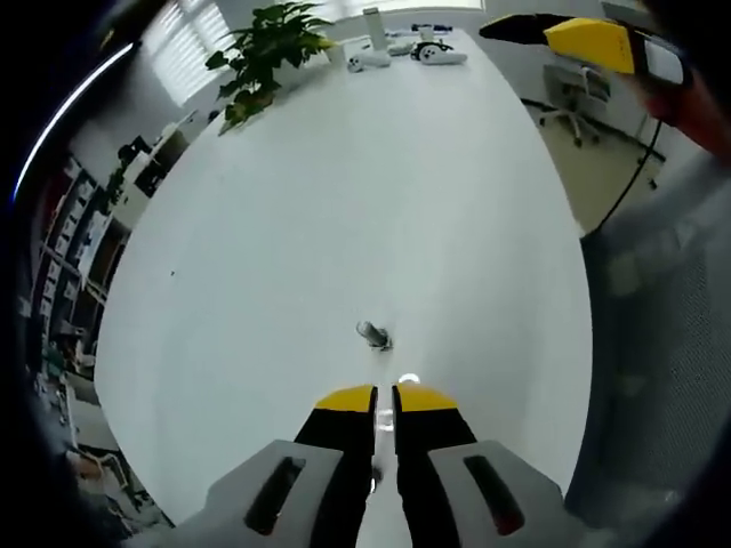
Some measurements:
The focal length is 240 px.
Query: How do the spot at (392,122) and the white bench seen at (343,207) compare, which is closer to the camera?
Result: The white bench seen at (343,207)
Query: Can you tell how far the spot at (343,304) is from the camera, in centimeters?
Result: 22.3 centimeters
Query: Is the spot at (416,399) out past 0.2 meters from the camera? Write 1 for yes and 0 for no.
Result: 0
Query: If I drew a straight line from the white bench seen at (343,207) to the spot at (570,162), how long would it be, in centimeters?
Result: 171.9 centimeters
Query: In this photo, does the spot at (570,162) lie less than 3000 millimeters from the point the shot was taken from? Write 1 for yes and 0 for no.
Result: 1
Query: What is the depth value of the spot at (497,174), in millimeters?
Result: 253 millimeters
